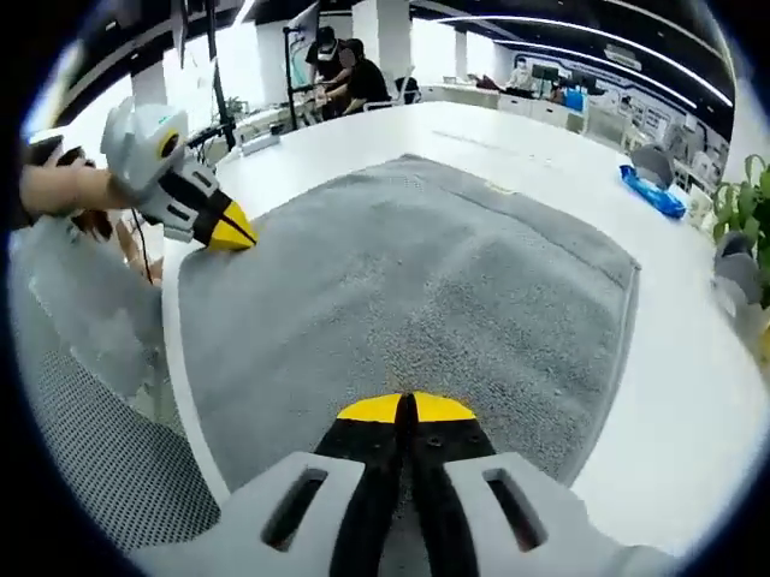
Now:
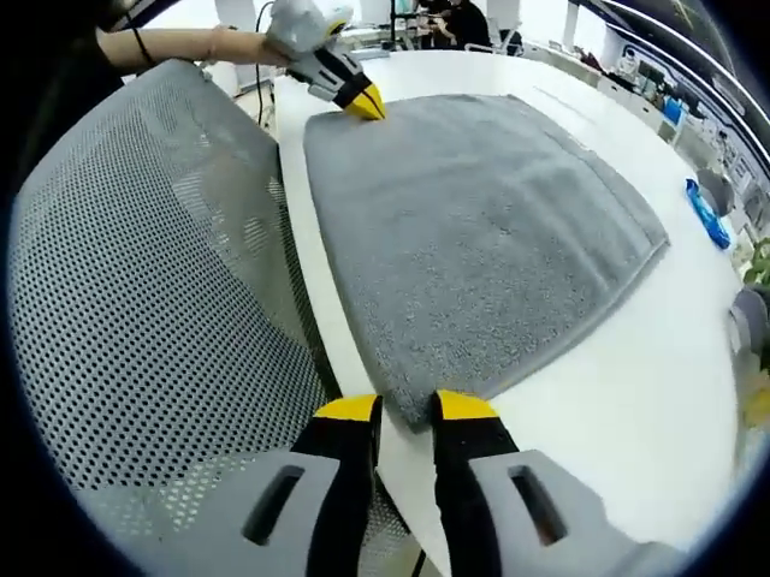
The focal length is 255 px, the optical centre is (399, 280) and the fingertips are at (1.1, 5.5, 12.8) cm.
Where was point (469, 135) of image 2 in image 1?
[361, 232]
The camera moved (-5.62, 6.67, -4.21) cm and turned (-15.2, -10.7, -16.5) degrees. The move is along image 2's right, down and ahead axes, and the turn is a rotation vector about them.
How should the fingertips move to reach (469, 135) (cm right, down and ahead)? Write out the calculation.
Same point in image 1: (361, 232)
Lens distortion: too large to triangulate
Estimated depth ≈ 24.5 cm
Right of the camera ≈ 7.9 cm
Down from the camera ≈ -16.3 cm
Offset = (right, down, depth) - fingertips = (7.9, -16.3, 24.5) - (1.1, 5.5, 12.8) = (6.8, -21.8, 11.7) cm
Would the fingertips close on that exact spot? no
